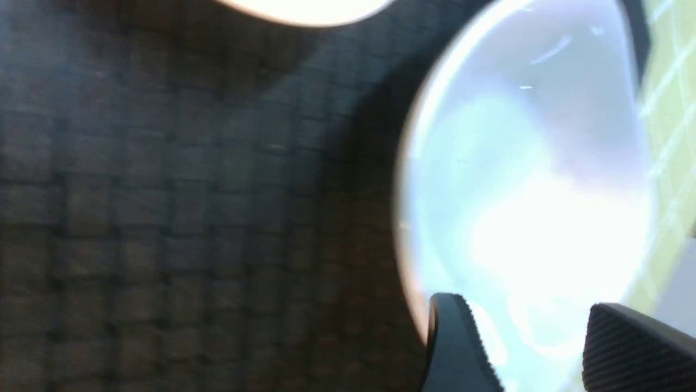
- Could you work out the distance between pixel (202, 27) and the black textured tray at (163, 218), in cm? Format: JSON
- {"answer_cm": 4.2}
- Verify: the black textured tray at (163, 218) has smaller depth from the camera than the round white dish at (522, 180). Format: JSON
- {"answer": true}
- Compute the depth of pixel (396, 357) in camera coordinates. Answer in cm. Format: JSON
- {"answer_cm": 15.9}
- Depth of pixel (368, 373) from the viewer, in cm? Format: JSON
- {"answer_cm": 15.2}
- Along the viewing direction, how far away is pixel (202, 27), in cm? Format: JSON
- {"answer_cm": 10.6}
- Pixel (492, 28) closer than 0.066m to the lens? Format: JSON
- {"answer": false}
